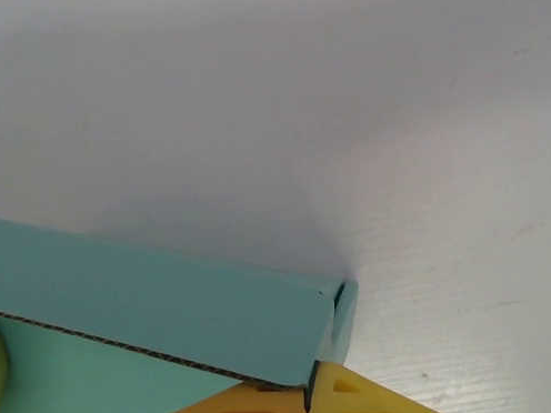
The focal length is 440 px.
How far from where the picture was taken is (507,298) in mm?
191

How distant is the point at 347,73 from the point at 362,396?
164 millimetres

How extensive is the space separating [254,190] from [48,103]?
124mm

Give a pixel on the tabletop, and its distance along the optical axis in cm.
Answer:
(508, 329), 19.1 cm

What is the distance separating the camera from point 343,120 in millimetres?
206

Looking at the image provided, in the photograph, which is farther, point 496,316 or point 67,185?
point 67,185

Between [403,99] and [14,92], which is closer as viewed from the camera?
[403,99]

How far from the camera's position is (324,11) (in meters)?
0.206

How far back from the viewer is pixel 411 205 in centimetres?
20.0

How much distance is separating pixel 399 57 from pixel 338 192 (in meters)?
0.068

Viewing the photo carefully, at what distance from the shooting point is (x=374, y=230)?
205 millimetres

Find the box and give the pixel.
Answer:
(151, 306)

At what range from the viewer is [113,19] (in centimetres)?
23.3

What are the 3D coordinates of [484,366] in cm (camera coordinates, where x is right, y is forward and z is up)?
(9.9, 19.5, -7.6)

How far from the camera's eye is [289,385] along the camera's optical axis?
0.257 feet

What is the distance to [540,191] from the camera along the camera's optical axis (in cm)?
18.6

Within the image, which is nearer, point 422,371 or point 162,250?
point 422,371

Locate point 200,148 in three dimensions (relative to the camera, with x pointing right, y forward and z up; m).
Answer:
(-0.037, 0.225, 0.029)
